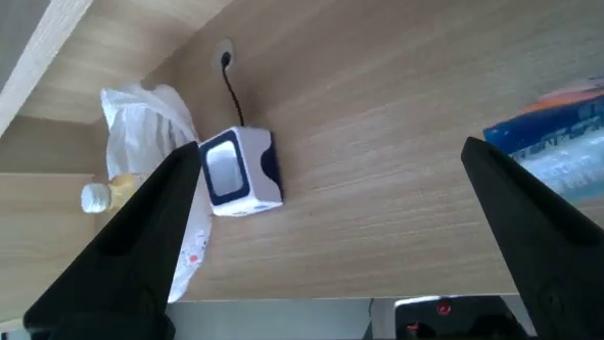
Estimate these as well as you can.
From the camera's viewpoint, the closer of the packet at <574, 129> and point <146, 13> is the packet at <574, 129>.
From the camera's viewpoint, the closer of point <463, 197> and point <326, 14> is point <463, 197>.
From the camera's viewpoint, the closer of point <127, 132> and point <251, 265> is point <251, 265>.
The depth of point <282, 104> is 486 mm.
